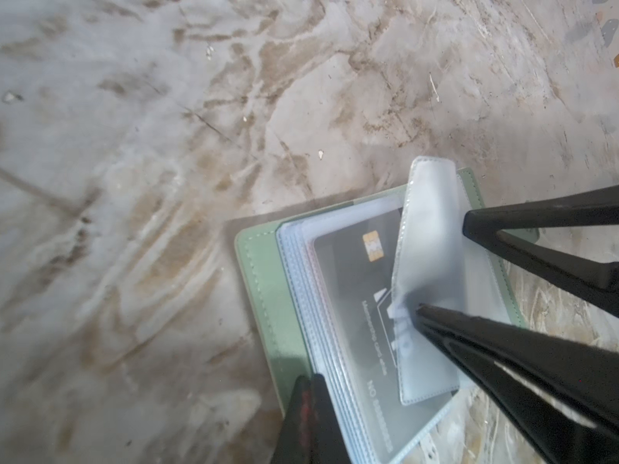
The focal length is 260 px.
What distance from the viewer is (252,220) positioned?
10.3 cm

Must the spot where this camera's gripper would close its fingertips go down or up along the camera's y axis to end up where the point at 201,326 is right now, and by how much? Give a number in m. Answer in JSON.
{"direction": "up", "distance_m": 0.025}

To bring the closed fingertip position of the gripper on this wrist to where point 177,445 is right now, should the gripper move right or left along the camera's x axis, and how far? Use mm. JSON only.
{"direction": "left", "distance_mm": 40}

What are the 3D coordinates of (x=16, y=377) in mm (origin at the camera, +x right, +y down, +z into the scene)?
(-76, 35, 65)

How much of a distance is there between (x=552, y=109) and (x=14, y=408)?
16.24 inches

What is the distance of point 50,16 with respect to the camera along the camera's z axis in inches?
3.37

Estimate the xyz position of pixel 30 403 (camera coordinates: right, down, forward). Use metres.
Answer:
(-0.072, 0.042, 0.065)

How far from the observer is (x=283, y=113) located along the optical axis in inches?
4.70

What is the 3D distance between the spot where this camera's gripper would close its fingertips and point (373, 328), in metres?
0.034

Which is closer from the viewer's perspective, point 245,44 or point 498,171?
point 245,44

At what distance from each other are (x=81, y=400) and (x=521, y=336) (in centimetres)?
12.9

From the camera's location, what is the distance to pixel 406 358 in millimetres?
107

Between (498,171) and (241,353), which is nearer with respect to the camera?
(241,353)

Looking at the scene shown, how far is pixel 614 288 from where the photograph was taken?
4.46 inches

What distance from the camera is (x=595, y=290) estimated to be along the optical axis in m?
0.117

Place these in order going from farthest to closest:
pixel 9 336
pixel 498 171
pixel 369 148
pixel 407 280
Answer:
pixel 498 171 → pixel 369 148 → pixel 407 280 → pixel 9 336

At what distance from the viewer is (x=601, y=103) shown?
1.169 feet

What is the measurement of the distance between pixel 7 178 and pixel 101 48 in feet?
0.161

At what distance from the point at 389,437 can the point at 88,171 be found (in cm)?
13.6

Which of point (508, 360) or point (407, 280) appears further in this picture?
point (407, 280)

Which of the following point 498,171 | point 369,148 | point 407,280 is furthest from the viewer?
point 498,171

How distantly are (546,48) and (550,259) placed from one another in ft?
0.968

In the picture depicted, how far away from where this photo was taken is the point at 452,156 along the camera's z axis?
0.571ft

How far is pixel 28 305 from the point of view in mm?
69

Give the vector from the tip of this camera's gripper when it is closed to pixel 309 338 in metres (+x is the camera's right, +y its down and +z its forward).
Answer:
(0.001, -0.019, 0.002)

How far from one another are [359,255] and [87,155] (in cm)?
9.8

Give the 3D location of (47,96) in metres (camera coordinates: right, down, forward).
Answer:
(-0.079, -0.038, 0.081)
